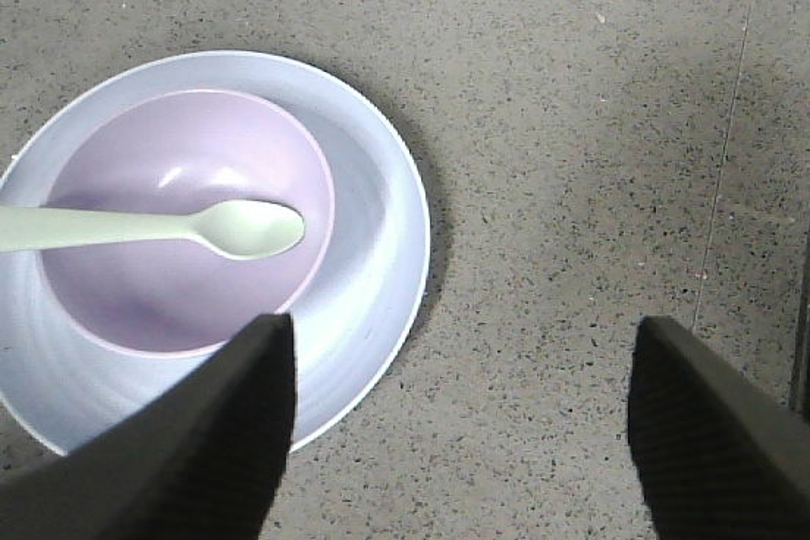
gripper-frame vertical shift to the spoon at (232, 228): 8.7 centimetres down
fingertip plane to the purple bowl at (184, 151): 28.0 centimetres
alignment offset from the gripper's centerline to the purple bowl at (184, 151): 15.3 centimetres to the left, 5.5 centimetres down
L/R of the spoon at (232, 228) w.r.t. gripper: left
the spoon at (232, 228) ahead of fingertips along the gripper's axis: 24.7 centimetres
